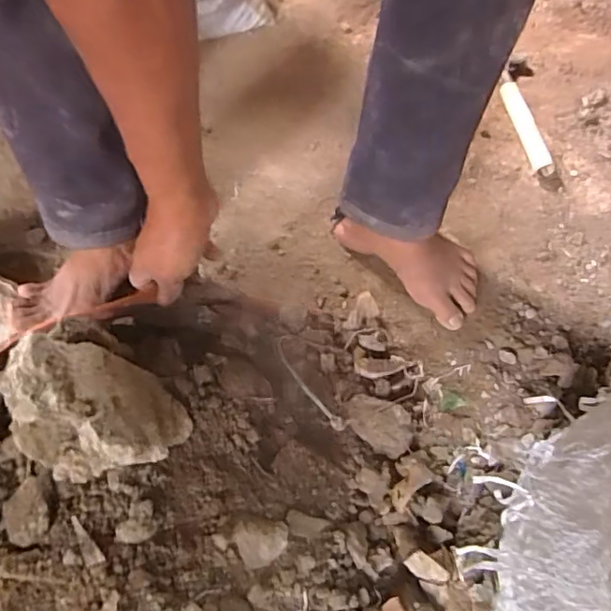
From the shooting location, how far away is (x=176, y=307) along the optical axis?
22.26 inches

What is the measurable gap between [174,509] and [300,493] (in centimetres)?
12.2

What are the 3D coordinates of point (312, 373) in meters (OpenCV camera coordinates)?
(0.008, 0.074, 0.615)

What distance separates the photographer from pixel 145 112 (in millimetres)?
421

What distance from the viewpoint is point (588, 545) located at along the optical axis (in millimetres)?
198

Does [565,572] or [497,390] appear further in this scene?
[497,390]

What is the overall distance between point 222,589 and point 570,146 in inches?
30.72

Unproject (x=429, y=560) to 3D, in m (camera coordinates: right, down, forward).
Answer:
(0.112, 0.231, 0.500)

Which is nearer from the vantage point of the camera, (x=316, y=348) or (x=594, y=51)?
(x=316, y=348)

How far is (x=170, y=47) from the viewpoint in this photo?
38.7cm

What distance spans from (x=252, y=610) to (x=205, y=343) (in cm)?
24.0

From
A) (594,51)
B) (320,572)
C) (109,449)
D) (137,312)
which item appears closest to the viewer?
(109,449)

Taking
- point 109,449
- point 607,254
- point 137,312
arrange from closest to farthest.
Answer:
point 109,449 < point 137,312 < point 607,254

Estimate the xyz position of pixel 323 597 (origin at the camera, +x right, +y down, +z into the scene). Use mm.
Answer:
(15, 255, 483)

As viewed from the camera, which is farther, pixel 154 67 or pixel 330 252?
pixel 330 252

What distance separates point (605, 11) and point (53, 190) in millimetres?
953

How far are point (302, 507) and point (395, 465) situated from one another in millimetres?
107

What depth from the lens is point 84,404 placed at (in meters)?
0.426

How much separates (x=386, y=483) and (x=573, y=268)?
0.407 m

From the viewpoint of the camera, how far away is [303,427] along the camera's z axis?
1.860 ft

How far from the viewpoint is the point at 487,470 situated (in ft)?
1.930

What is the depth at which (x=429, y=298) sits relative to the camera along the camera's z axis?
0.690 meters

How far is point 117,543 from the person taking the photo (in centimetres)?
42.6
